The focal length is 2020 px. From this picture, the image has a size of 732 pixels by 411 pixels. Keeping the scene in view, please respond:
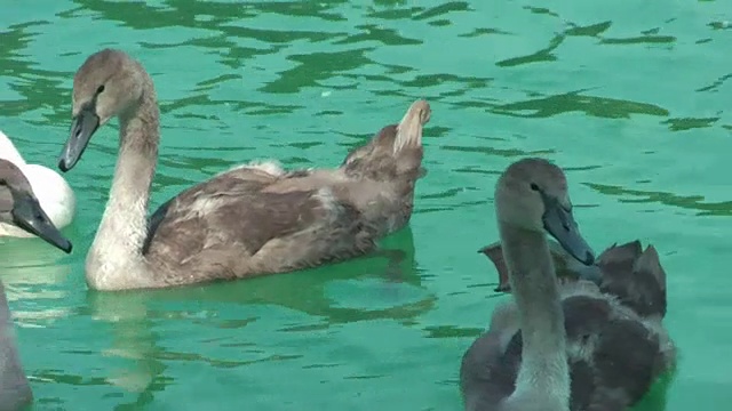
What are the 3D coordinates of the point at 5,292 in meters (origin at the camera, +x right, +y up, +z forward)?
(-1.64, -0.40, 9.16)

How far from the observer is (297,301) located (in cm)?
998

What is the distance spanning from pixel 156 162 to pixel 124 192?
0.24 meters

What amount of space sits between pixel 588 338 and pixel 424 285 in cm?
172

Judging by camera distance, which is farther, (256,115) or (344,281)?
(256,115)

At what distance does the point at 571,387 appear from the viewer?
8.24 m

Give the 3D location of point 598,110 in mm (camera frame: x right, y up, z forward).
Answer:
(1399, 574, 12117)

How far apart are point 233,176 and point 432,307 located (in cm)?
145

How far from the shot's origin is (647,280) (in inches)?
351

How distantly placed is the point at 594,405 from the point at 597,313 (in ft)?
1.61

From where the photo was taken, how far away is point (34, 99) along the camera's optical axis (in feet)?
41.2

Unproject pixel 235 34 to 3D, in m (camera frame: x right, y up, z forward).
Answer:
(-0.89, 1.16, 13.64)

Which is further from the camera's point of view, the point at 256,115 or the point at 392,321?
the point at 256,115

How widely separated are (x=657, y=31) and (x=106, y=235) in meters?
4.72

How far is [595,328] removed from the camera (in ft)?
27.8

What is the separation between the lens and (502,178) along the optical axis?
26.3ft

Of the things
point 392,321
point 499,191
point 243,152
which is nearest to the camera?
point 499,191

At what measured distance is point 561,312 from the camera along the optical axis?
8.04m

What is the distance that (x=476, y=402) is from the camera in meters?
8.20

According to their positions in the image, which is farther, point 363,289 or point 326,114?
point 326,114

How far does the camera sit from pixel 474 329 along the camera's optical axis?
9430 millimetres

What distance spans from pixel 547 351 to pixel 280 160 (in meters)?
3.92

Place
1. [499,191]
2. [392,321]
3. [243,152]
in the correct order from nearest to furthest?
[499,191] → [392,321] → [243,152]
